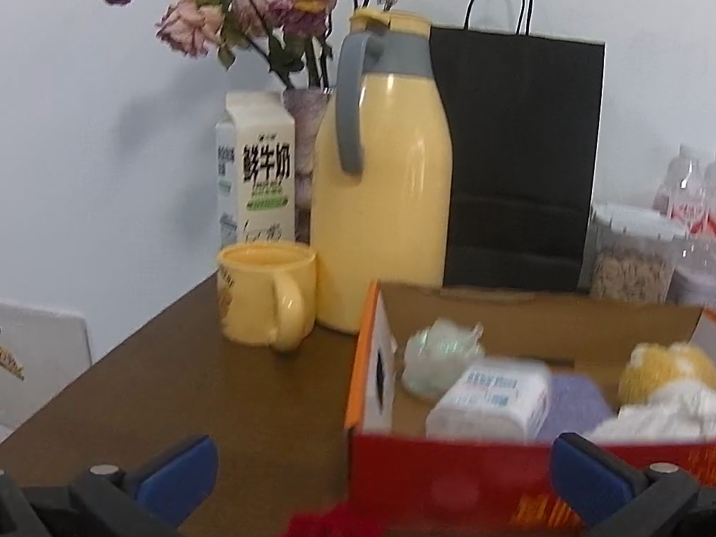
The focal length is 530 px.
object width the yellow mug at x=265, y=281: 0.091 meters.
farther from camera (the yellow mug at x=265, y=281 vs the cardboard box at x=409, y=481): The yellow mug.
